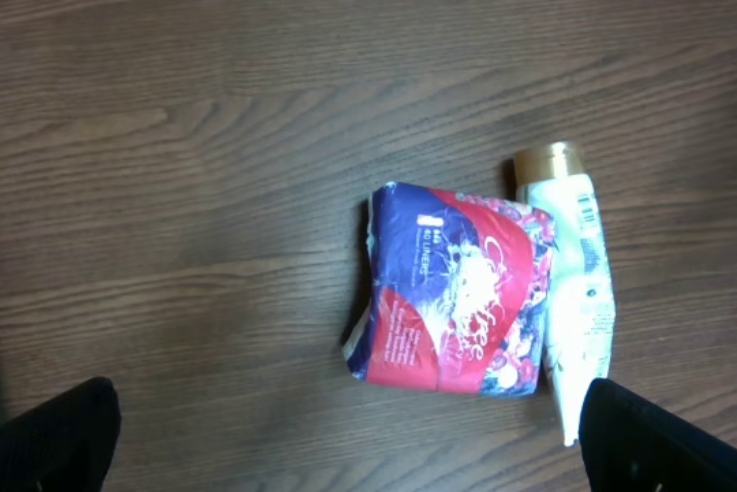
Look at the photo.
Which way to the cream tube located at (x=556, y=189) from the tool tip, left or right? Right.
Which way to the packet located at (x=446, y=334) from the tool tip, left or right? Right.
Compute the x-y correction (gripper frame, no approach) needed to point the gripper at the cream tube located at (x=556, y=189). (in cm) Right 14.9 centimeters, then down 2.8 centimeters.
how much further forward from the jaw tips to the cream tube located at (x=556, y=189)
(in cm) About 22.7 centimeters.
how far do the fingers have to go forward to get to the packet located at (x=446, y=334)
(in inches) About 6.1 inches.
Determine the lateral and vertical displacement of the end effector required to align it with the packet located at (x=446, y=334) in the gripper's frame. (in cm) Right 6.5 centimeters, then down 9.9 centimeters.
